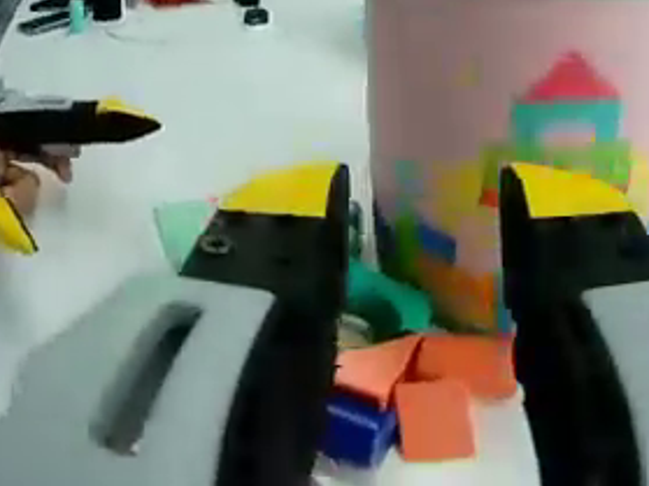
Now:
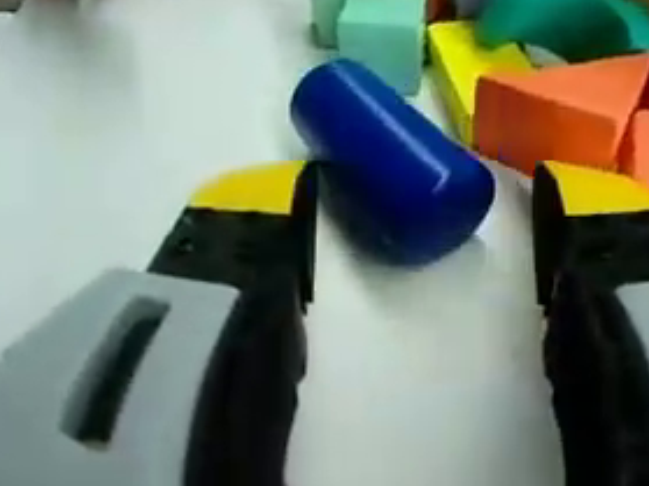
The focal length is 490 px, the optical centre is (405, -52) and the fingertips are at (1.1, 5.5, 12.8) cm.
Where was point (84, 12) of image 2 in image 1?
out of view
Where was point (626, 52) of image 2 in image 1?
[400, 334]
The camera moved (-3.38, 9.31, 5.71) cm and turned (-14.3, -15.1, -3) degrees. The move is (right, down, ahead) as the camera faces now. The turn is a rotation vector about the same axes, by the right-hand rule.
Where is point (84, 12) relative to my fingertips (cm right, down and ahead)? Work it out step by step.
Match in image 1: out of view, so can't triangulate
Depth ≈ 23.0 cm
Right of the camera ≈ -18.0 cm
Down from the camera ≈ 3.6 cm
From the fingertips = (right, down, depth) - fingertips = (-18.0, 3.6, 23.0) - (1.1, 5.5, 12.8) = (-19.1, -1.9, 10.2) cm
Would the fingertips close on that exact spot? no
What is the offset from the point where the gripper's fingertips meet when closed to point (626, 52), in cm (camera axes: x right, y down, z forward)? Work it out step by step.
Match in image 1: (400, 334)
Lens distortion: too large to triangulate
Depth ≈ 14.6 cm
Right of the camera ≈ 7.2 cm
Down from the camera ≈ 3.4 cm
From the fingertips = (right, down, depth) - fingertips = (7.2, 3.4, 14.6) - (1.1, 5.5, 12.8) = (6.1, -2.1, 1.8) cm
Would the fingertips close on that exact spot? no
